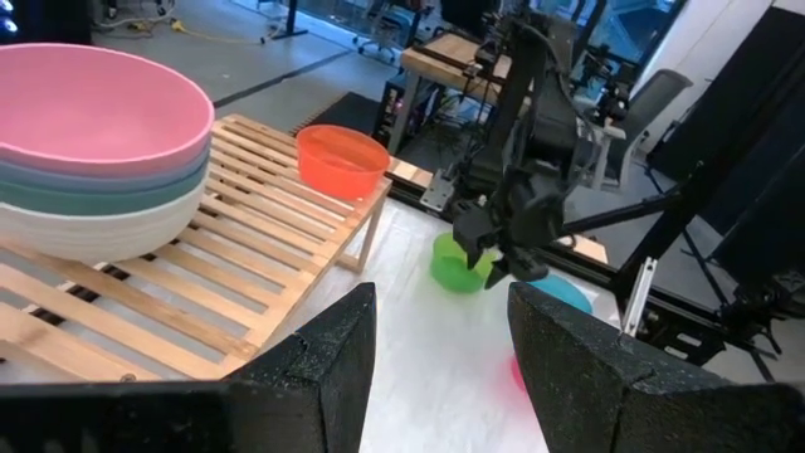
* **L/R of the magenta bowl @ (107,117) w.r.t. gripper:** Left.
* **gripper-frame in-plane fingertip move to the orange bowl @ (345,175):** Left by 3.3 in; down by 1.9 in.
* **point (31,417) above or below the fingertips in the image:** Below.
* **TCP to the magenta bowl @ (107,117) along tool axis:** 9.4 in.
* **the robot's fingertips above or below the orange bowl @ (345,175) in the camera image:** Below.
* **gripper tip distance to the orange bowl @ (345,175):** 15.7 in.
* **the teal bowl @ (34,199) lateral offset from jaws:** Left by 9.2 in.
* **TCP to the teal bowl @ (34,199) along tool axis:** 5.4 in.
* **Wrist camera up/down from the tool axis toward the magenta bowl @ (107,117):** Up.
